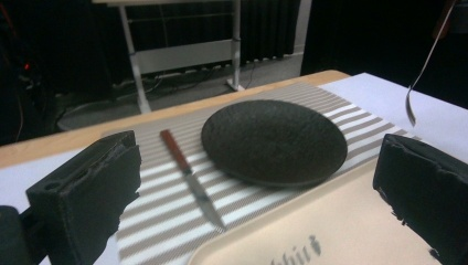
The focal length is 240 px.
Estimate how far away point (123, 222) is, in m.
0.26
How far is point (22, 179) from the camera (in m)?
0.31
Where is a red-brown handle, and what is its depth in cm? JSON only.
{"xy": [174, 149], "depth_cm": 34.3}
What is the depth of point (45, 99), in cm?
150.8
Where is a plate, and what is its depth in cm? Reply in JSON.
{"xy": [273, 141], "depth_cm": 36.1}
